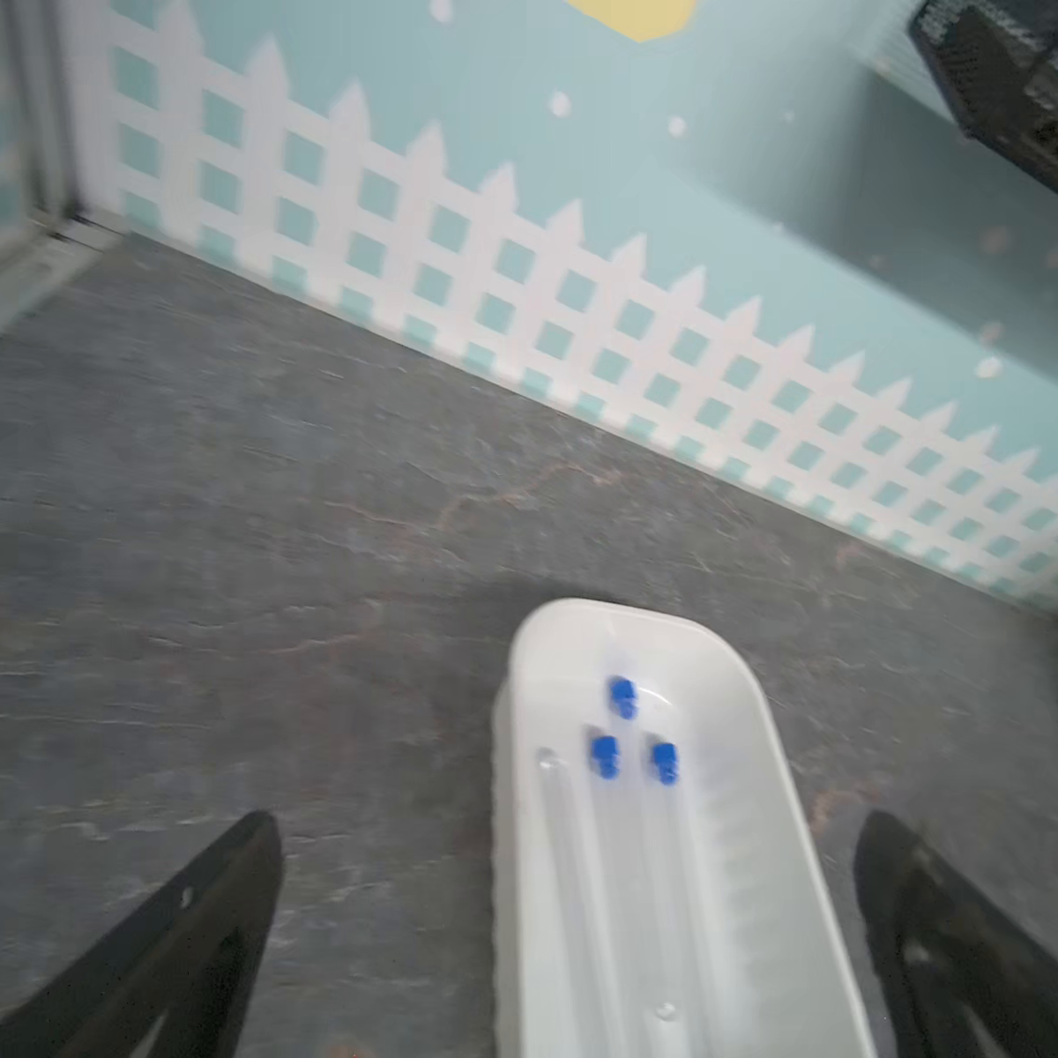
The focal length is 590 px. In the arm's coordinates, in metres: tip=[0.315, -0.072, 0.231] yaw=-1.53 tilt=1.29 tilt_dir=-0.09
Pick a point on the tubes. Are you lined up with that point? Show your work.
Tubes: pixel (624, 870)
Going straight down, the gripper lands at: (330, 1027)
Error right in the picture ≈ 0.136 m
Error up in the picture ≈ 0.068 m
Picture right, in the arm's axes = (cos(yaw), sin(yaw)) = (cos(-1.53), sin(-1.53)) = (0.041, -0.999)
Picture up, in the arm's axes = (-sin(yaw), cos(yaw)) = (0.999, 0.041)
Move = error right × picture right + error up × picture up = 0.136 × (0.041, -0.999) + 0.068 × (0.999, 0.041) = (0.074, -0.133) m
Goal = tip + move = (0.315, -0.072) + (0.074, -0.133) = (0.389, -0.205) m
Length of the move = √(0.074² + (-0.133)²) = 0.152 m
Lined up (within 0.02 m)? 0.152 ≥ 0.02, so no
